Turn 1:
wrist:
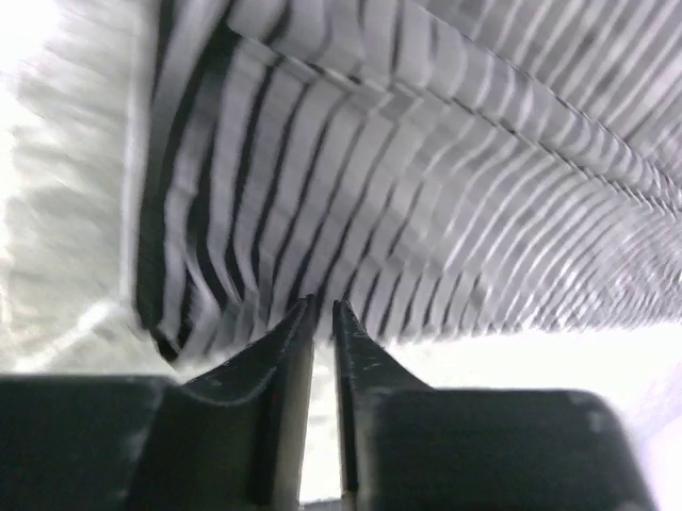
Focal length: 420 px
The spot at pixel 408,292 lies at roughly 18.7 cm from the camera.
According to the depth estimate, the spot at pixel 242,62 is 10.6 cm from the camera.
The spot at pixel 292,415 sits 10.1 cm from the camera.
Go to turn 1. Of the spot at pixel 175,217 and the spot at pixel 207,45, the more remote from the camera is the spot at pixel 175,217.
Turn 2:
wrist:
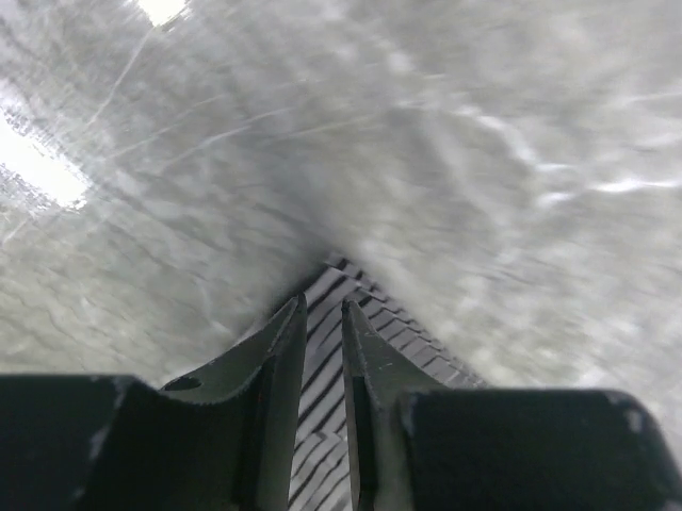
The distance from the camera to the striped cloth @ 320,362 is 19.4 cm.
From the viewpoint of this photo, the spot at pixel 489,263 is 20.0 cm away.
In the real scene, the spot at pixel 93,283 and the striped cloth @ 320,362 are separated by 9.9 cm, point to point.
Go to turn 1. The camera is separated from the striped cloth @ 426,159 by 14.8 cm.
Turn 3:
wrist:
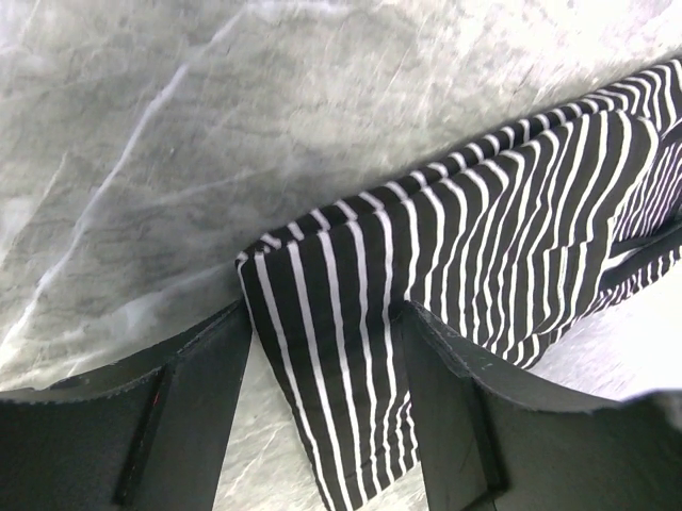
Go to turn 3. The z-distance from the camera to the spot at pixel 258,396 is 18.2 cm.
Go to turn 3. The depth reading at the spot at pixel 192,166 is 11.5 cm.
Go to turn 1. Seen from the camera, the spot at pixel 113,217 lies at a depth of 11.7 cm.
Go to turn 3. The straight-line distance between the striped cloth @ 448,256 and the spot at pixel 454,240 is 0.7 cm.
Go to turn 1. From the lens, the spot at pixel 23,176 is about 10.2 cm away.
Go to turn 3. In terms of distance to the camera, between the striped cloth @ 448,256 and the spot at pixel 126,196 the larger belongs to the striped cloth @ 448,256.
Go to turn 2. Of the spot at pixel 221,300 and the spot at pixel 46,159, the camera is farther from the spot at pixel 221,300.
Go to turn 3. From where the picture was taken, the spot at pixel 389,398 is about 19.6 cm away.
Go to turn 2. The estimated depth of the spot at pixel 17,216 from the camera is 13.2 cm.
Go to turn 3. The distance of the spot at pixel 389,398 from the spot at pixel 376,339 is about 4.4 cm.
